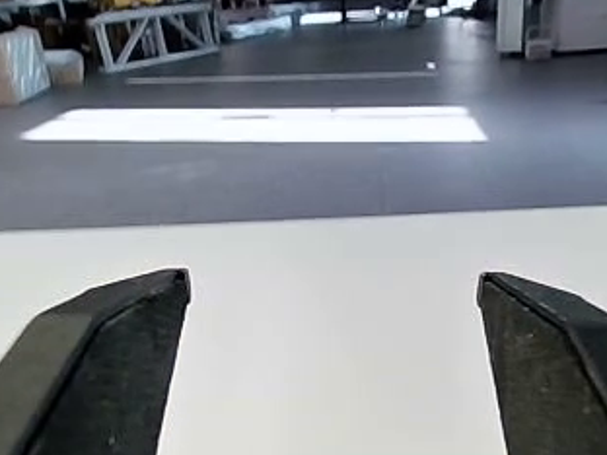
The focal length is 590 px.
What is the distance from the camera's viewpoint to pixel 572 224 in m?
0.456

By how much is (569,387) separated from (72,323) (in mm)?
59

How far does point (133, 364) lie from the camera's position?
0.081m

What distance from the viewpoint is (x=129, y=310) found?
8.0cm

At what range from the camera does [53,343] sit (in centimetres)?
7.0

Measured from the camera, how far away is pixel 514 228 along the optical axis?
0.460 m

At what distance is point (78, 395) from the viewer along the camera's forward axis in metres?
0.067

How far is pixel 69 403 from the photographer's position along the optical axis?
2.55 inches

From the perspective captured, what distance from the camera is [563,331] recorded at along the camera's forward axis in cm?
6.9

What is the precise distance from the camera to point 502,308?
89mm

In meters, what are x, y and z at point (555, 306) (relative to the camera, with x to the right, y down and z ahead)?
(0.033, 0.010, 0.075)

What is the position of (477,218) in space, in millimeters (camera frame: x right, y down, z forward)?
(146, -7, 482)

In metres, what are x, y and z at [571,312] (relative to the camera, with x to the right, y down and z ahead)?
(0.034, 0.011, 0.073)
